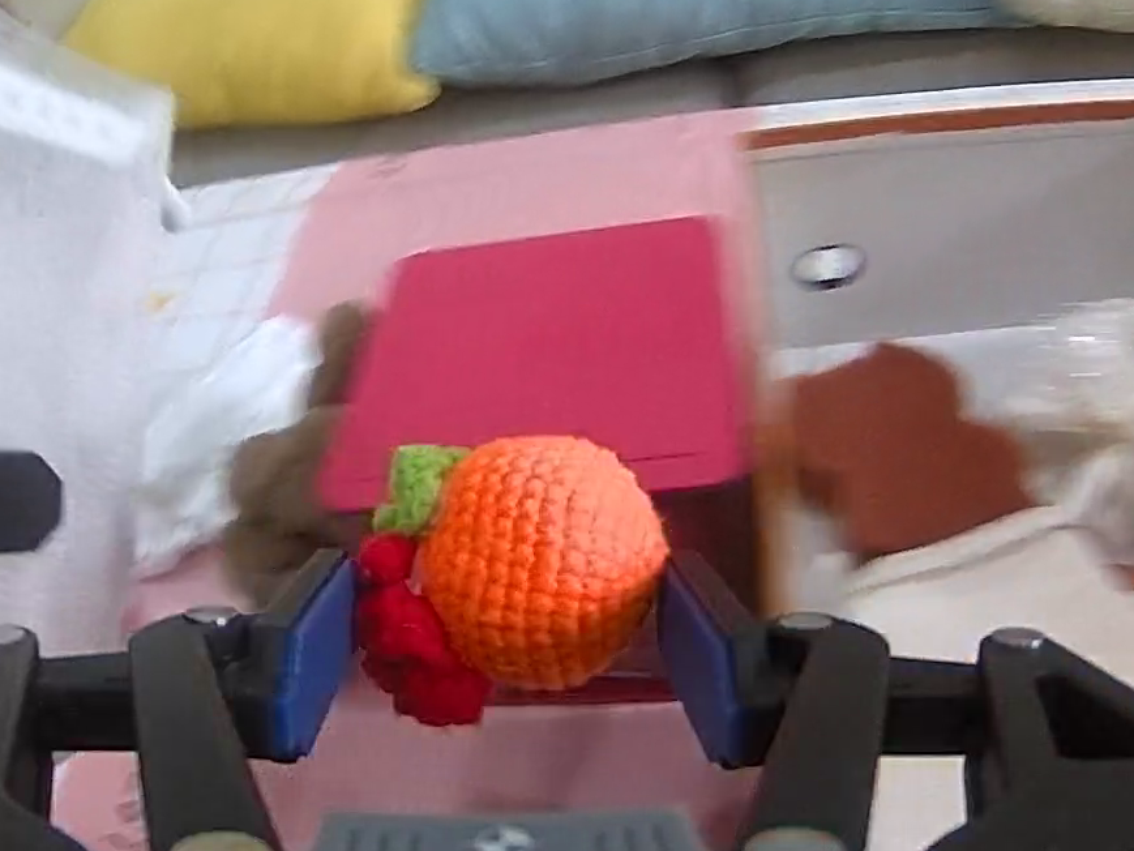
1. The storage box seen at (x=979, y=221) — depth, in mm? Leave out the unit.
366
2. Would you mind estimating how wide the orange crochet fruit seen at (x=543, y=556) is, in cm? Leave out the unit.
3.0
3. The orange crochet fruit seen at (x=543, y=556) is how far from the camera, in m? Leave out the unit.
0.120
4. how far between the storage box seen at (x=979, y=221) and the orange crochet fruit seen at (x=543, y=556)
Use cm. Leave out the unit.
31.8
